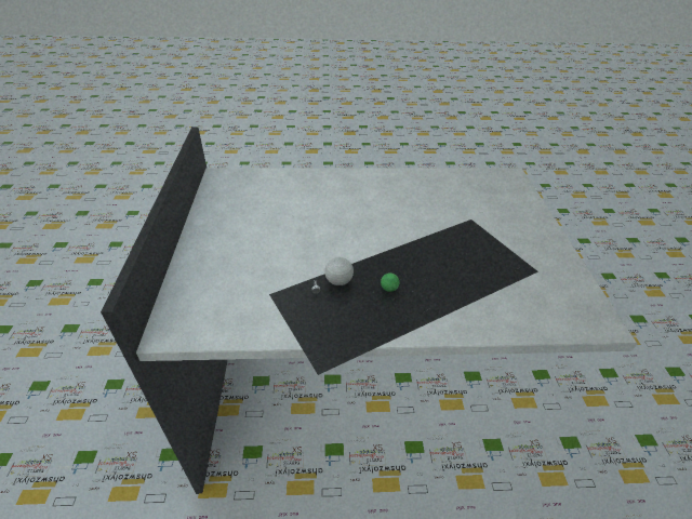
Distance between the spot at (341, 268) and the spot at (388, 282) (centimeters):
11cm
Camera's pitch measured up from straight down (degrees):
48 deg
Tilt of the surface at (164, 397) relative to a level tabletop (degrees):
90 deg
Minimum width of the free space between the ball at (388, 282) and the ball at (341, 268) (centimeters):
7cm
